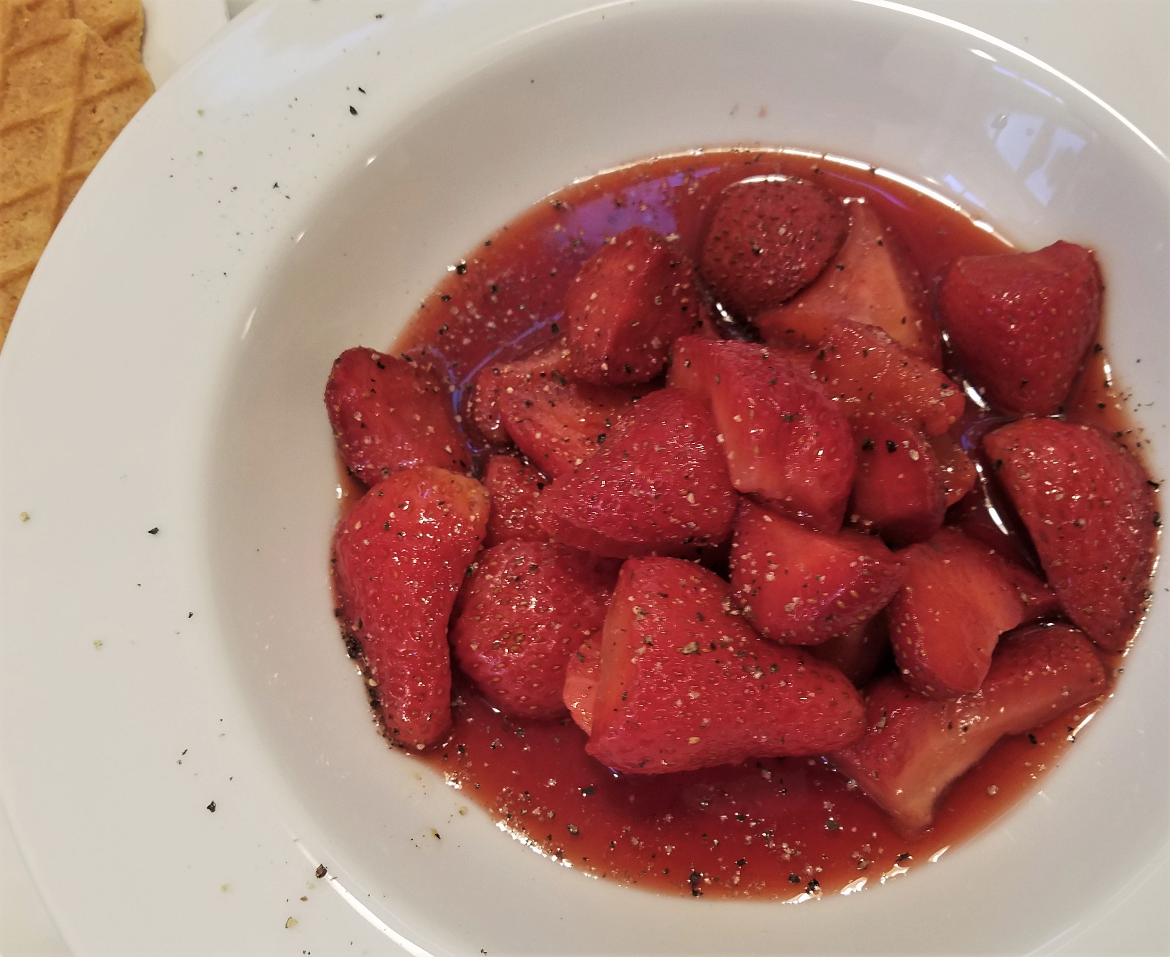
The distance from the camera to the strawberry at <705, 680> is 5 inches.
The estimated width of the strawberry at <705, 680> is 1 inch.
